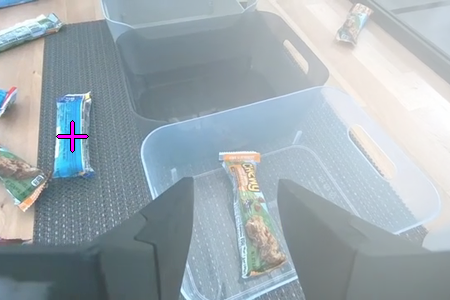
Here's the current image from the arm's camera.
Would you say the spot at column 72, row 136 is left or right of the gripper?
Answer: left
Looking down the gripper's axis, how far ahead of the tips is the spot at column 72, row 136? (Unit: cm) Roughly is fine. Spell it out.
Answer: eighteen centimetres
